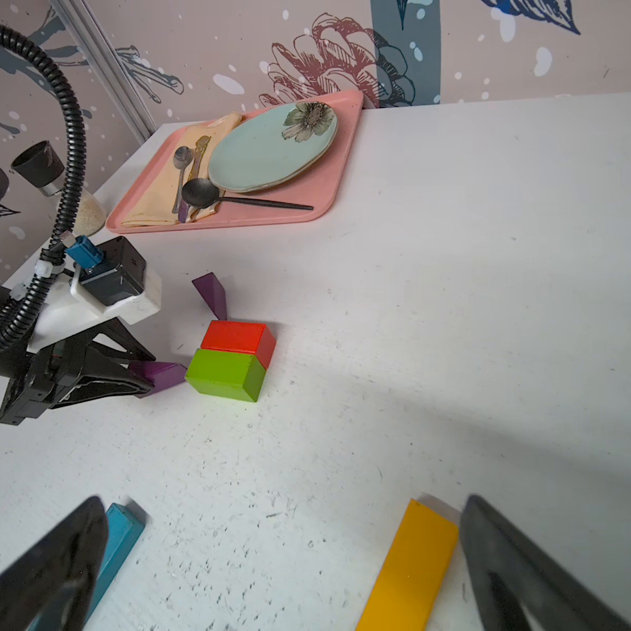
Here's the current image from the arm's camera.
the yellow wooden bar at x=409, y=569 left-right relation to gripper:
right
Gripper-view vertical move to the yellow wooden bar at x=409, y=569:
down
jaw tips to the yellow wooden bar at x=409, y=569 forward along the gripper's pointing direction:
0.055 metres
